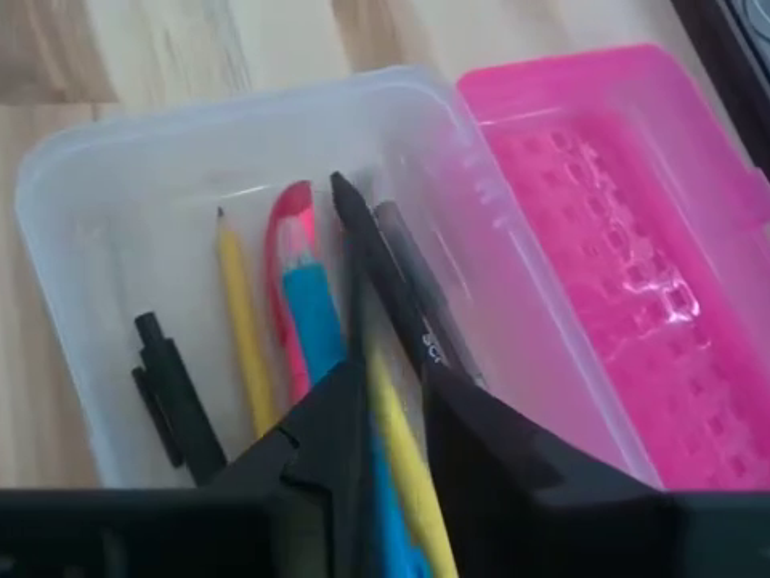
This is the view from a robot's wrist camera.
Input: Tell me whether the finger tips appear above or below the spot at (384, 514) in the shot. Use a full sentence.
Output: In the shot, the finger tips are above the spot at (384, 514).
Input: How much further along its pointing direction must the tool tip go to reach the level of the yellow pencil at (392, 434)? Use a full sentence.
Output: Along the gripper's pointing direction, the yellow pencil at (392, 434) lies ahead of the fingertips by 30 millimetres.
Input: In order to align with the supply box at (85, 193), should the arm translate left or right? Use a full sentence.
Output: Aligning the TCP with the supply box at (85, 193) requires a shift to the left.
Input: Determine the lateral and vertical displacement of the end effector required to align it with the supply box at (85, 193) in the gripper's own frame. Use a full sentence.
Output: The gripper should go 82 millimetres to the left and 31 millimetres up.
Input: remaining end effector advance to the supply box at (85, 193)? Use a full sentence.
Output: Counting only the direction the gripper points, the supply box at (85, 193) is ahead of the jaw tips by 48 millimetres.
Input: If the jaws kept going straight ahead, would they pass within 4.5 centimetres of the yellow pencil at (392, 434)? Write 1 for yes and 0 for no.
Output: 1
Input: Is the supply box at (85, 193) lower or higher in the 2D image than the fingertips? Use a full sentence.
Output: The supply box at (85, 193) is higher in the 2D image.
